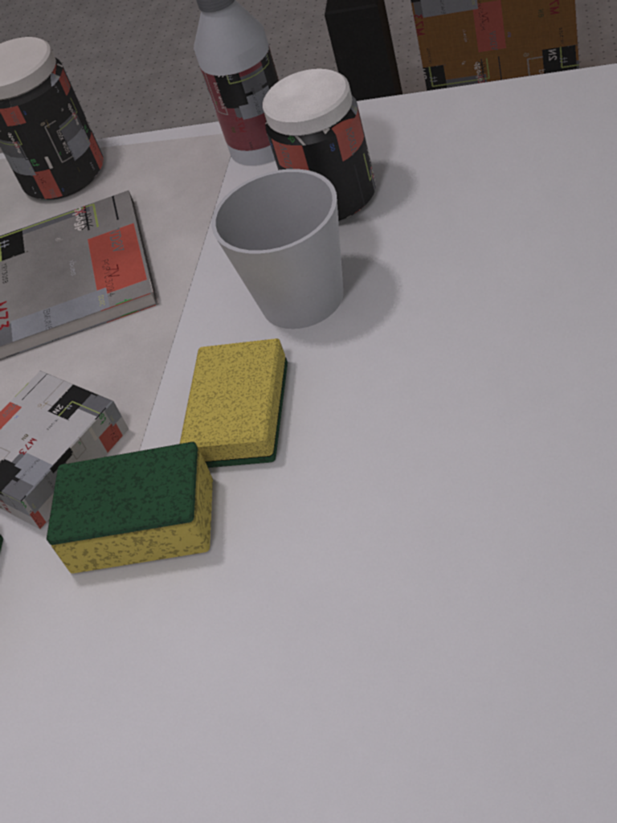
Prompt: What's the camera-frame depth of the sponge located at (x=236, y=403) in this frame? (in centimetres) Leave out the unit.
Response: 71.6

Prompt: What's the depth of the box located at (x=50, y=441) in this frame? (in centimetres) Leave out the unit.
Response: 72.3

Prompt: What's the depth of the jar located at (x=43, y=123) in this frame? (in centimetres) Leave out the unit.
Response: 90.5

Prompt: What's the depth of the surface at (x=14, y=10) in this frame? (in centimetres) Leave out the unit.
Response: 339.3

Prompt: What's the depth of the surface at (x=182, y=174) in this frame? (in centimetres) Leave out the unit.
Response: 94.4

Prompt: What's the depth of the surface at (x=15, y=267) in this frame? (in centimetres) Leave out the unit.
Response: 88.9

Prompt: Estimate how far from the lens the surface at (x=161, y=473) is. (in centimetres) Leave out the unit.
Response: 67.2

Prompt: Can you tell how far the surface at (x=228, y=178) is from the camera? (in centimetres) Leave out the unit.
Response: 92.5

